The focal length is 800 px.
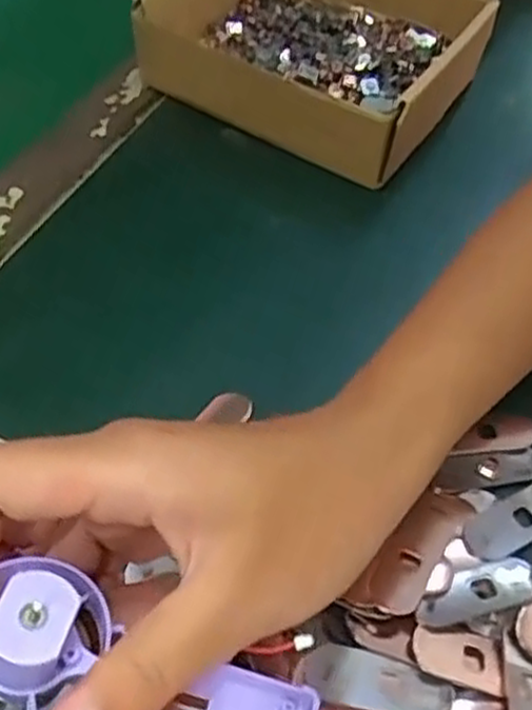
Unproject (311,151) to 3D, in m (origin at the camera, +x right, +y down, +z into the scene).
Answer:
(0.025, -0.110, 0.424)

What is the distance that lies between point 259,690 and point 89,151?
1.013 feet

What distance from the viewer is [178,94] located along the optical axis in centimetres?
44.8

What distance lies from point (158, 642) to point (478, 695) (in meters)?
0.135

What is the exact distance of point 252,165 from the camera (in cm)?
43.1

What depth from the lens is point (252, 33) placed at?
48.8cm

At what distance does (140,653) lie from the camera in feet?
0.627

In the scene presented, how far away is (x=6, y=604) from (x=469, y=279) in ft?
0.623

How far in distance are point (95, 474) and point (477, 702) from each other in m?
0.162

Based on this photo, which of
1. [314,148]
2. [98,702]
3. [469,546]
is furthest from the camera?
[314,148]

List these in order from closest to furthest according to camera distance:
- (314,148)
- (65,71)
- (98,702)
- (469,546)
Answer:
(98,702)
(469,546)
(314,148)
(65,71)

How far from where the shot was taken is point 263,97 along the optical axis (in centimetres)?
41.0

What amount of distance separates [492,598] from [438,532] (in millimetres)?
33

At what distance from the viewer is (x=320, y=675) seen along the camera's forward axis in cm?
26.9

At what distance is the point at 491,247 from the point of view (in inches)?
12.38

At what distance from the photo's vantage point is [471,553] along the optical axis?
30.5 centimetres

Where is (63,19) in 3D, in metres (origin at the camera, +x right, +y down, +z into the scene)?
(-0.180, -0.299, 0.700)

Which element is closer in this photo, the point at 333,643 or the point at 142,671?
the point at 142,671

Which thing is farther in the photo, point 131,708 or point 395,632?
point 395,632

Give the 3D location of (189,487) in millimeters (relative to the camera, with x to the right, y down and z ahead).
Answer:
(-19, 33, 204)

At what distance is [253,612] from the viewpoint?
0.685ft

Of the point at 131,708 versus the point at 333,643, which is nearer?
the point at 131,708

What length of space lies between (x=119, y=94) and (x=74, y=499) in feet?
1.067
